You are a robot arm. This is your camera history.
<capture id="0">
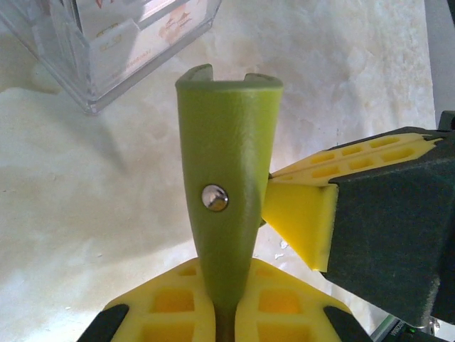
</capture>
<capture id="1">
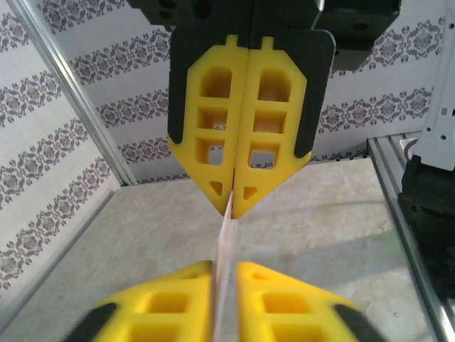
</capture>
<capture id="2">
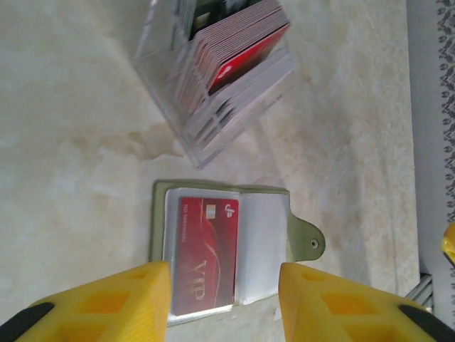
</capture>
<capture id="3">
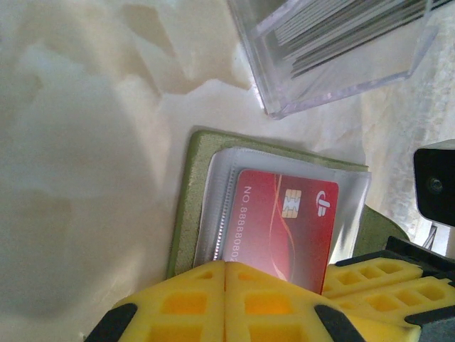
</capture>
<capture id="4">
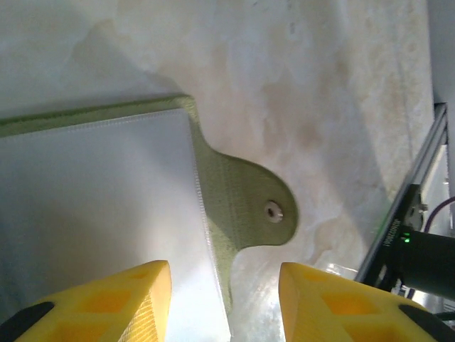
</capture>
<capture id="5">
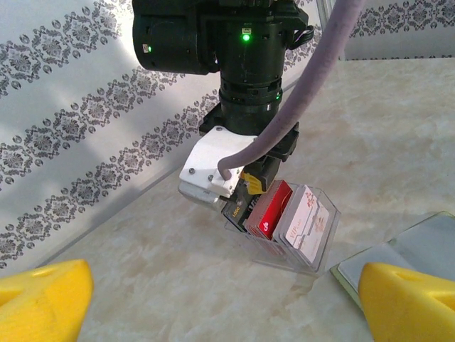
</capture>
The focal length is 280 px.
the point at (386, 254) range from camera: 0.305 m
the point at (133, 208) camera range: 0.614 m
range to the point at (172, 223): 0.520 m
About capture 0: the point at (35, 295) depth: 0.125 m
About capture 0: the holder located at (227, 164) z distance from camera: 0.052 m
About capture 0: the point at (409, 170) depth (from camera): 0.077 m
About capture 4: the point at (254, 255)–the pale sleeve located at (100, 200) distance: 0.094 m
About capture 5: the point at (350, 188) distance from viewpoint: 0.416 m
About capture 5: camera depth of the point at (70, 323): 0.083 m
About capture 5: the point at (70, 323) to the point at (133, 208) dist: 0.553 m
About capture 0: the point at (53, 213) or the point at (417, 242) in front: the point at (417, 242)
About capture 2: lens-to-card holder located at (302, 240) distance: 0.296 m
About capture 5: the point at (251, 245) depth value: 0.360 m
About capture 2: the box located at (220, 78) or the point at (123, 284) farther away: the box located at (220, 78)
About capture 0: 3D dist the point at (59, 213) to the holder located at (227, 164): 0.113 m
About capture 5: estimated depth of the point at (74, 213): 0.607 m
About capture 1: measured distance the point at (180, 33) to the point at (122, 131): 0.804 m
